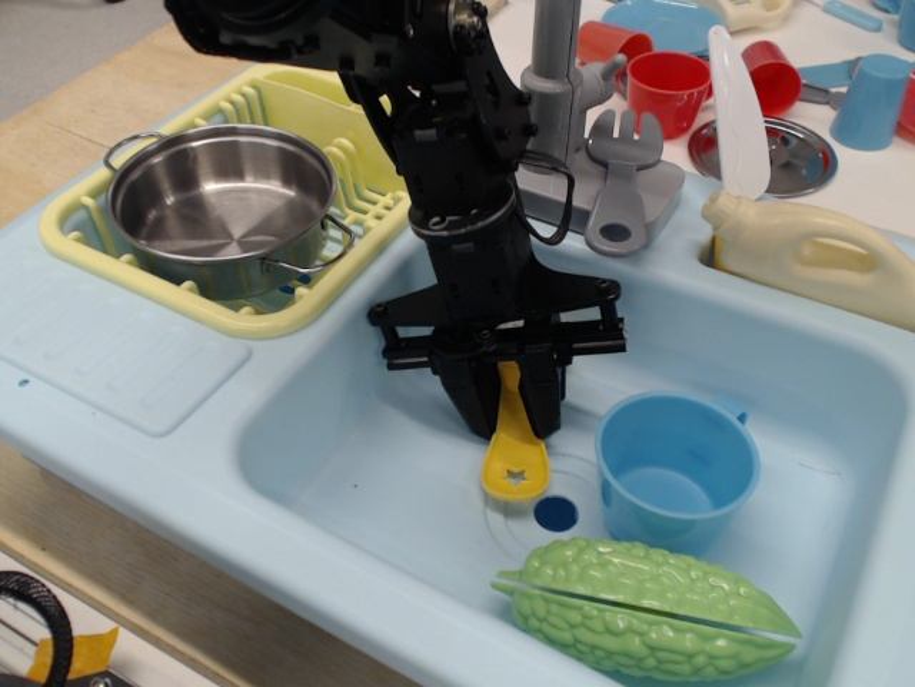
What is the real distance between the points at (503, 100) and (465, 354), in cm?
10.3
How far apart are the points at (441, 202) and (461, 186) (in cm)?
1.1
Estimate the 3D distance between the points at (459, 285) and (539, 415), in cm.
7.0
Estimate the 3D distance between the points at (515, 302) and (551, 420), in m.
0.059
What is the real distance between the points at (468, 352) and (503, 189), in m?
0.071
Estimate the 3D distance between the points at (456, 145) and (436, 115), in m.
0.017
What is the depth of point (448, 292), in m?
0.329
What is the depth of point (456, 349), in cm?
35.1
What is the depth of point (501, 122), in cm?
29.0
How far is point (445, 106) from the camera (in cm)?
30.1
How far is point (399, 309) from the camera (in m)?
0.353
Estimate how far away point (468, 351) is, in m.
0.353
